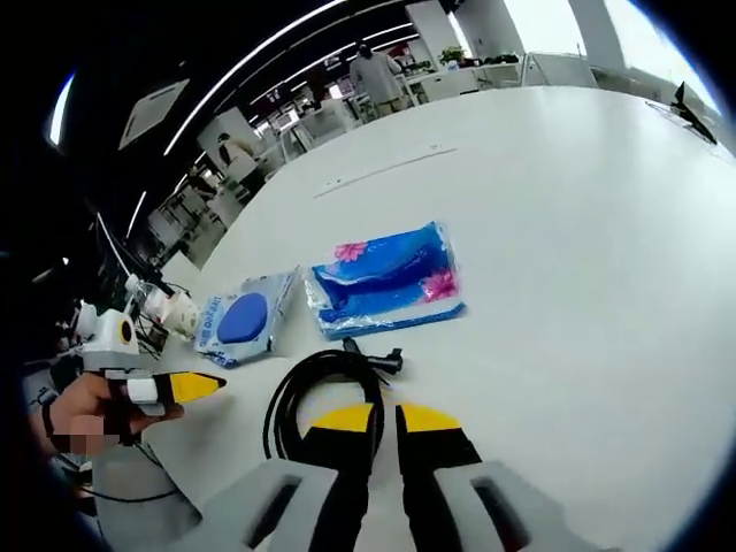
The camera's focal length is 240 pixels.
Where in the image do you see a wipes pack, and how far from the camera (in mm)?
column 239, row 321, 280mm
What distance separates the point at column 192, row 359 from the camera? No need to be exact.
313mm.
